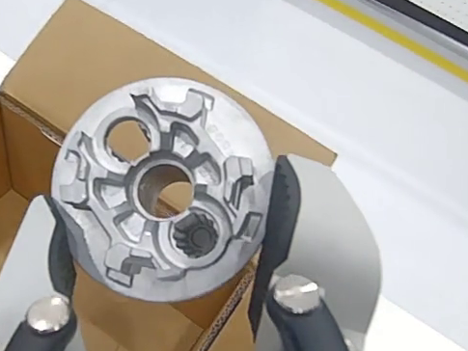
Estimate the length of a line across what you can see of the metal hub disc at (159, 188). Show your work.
Real size ~ 6.1 cm
Endpoints: (144, 299), (176, 78)
Size in the image = sqrt((176 - 144)**2 + (299 - 78)**2) = 223 px
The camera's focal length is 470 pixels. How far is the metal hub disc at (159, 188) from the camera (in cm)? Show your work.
Distance = focal length * real size / size in the image = 470 * 6.1 / 223 = 12.9 cm
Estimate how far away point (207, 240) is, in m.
0.13
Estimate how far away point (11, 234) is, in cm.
53.3
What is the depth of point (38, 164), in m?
0.48
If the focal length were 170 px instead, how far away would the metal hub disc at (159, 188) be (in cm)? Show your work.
Distance = focal length * real size / size in the image = 170 * 6.1 / 223 = 4.7 cm
